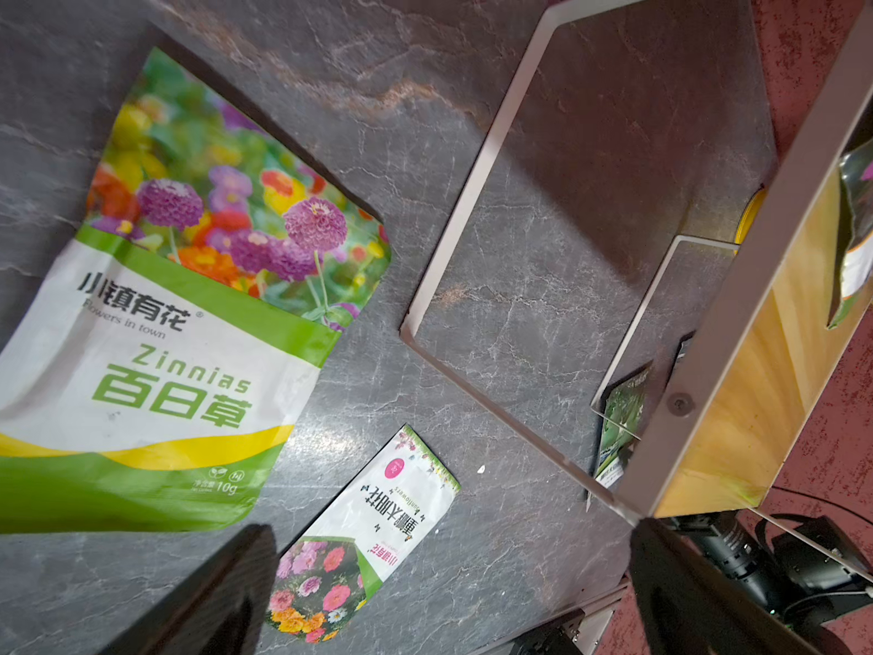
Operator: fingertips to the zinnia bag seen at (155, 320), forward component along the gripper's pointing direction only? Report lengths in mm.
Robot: Close to 73 millimeters.
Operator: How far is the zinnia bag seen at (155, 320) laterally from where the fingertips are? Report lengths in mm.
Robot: 119 millimeters to the left, approximately.
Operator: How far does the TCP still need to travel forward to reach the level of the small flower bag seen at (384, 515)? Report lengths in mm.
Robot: I'd say 128 millimeters.
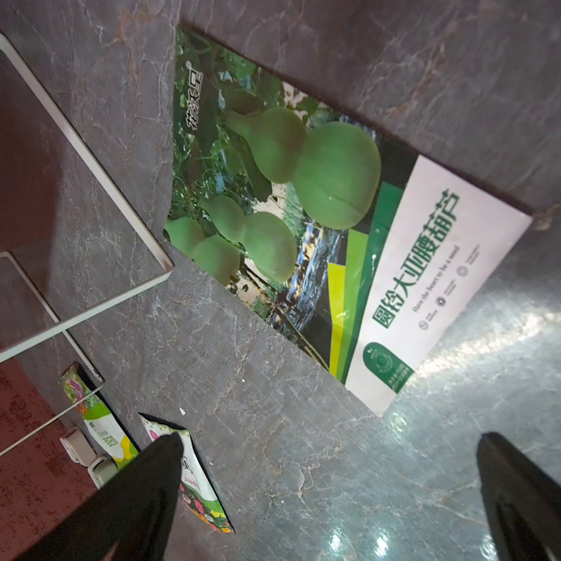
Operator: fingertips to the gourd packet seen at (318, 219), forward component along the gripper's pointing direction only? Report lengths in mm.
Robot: Close to 85 millimeters.
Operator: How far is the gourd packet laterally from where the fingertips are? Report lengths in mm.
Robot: 4 millimeters to the left, approximately.
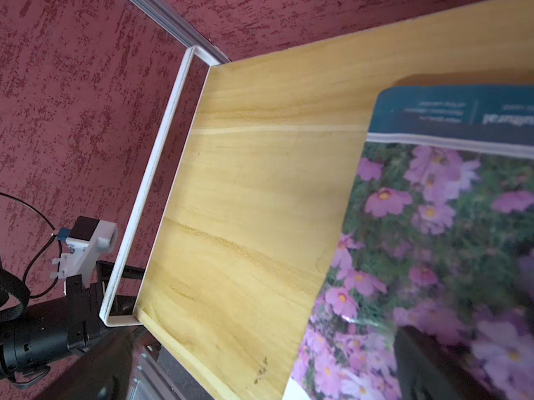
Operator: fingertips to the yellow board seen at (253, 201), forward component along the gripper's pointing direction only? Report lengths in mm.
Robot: Close to 82 millimeters.
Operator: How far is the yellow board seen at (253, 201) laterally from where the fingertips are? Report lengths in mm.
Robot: 5 millimeters to the left, approximately.
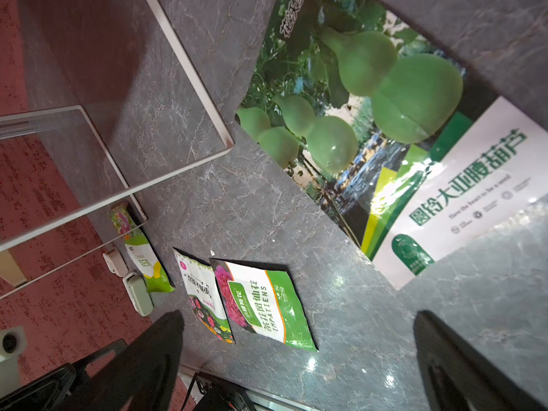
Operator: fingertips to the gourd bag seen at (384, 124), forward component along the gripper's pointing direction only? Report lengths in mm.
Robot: Close to 82 millimeters.
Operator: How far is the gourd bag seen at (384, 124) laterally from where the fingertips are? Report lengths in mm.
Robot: 52 millimeters to the right, approximately.
